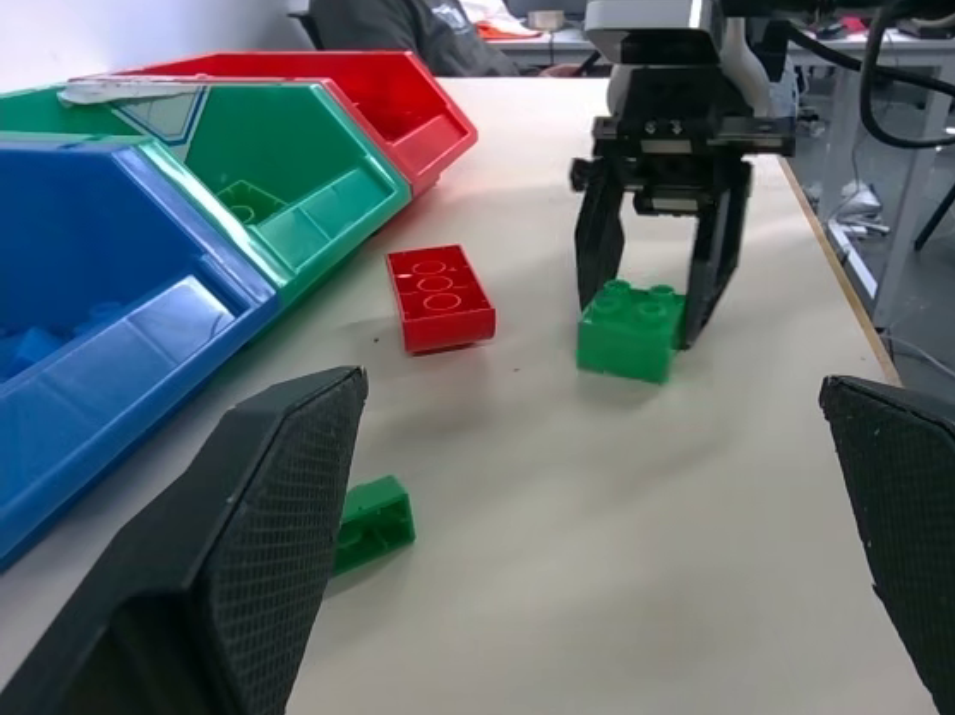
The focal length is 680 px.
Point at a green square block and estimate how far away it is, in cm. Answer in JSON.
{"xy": [630, 324], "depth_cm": 22.6}
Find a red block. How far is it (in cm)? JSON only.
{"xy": [448, 314], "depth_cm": 22.8}
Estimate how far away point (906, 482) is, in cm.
7.8
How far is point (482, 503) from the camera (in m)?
0.182
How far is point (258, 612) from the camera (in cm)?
6.4
